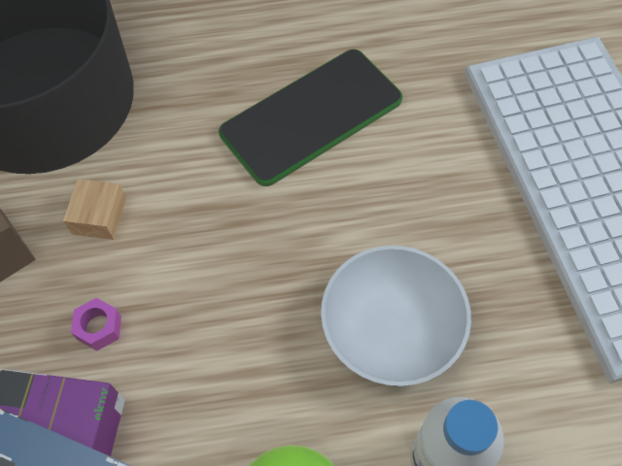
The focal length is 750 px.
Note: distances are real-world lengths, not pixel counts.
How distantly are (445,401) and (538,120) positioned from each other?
286 mm

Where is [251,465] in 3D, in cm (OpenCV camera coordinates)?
(-3.8, 14.9, 47.8)

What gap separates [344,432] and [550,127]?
1.021 ft

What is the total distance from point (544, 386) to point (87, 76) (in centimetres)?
42.0

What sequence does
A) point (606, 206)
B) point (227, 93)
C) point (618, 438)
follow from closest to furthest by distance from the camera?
point (618, 438) < point (606, 206) < point (227, 93)

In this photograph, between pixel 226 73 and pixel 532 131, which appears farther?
pixel 226 73

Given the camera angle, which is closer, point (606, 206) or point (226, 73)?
point (606, 206)

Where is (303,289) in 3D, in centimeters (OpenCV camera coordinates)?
(-0.6, 4.5, 58.7)

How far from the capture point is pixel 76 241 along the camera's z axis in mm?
610

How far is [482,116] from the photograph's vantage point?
66.3 cm

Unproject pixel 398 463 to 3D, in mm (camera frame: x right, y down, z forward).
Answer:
(62, 163, 525)

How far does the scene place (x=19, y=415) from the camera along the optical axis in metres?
0.499

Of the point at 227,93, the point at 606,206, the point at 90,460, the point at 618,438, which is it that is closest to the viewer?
the point at 90,460

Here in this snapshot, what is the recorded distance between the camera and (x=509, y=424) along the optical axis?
0.537 m

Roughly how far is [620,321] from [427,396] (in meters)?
0.155

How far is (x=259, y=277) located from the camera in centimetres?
59.3

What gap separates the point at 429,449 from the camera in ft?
1.500

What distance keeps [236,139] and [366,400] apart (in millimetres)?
250

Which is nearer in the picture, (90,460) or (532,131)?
(90,460)

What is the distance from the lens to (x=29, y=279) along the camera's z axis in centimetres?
59.5

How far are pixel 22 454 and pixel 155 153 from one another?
0.277 m

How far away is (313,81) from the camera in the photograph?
2.207 ft

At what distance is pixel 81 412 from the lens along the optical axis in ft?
1.637
